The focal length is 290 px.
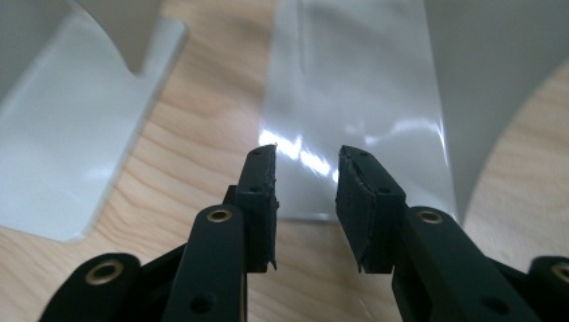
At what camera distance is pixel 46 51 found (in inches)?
7.14

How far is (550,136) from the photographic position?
0.424 ft

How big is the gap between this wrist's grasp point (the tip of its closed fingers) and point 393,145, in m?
0.05

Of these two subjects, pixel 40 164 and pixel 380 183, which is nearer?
pixel 380 183

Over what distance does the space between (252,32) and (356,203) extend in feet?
0.43

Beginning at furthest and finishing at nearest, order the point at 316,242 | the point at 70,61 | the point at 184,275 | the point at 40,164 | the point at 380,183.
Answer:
the point at 70,61 → the point at 40,164 → the point at 316,242 → the point at 380,183 → the point at 184,275

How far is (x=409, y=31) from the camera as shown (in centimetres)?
16.0

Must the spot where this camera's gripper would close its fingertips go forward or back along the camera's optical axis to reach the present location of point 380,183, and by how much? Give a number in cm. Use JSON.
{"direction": "back", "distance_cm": 3.7}

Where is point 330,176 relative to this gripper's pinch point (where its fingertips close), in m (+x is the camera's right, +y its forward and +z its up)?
(0.012, 0.017, 0.000)

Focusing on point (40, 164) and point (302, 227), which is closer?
point (302, 227)

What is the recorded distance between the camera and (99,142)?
0.486ft

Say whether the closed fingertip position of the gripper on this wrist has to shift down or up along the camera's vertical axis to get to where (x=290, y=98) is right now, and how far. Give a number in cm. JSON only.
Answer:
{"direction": "up", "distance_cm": 3.8}

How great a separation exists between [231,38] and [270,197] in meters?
0.13

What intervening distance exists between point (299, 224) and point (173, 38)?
0.446ft

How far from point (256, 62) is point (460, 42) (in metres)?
0.11

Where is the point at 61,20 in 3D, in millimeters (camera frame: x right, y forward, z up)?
(-147, 191, 93)

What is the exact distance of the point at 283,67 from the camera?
0.516 feet

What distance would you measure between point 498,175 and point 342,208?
0.08m

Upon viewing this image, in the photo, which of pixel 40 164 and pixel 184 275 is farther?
pixel 40 164

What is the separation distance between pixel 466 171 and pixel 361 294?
2.75 inches

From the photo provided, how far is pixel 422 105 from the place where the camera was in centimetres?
14.1

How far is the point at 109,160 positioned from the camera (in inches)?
5.65

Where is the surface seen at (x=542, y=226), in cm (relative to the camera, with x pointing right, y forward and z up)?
(10.2, 11.4, -2.6)

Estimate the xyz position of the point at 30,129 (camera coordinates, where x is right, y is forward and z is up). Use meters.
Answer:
(-0.137, 0.156, 0.017)

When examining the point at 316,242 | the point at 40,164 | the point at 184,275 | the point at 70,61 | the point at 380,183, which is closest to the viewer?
the point at 184,275

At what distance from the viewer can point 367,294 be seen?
4.28 inches

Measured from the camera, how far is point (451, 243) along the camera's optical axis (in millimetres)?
59
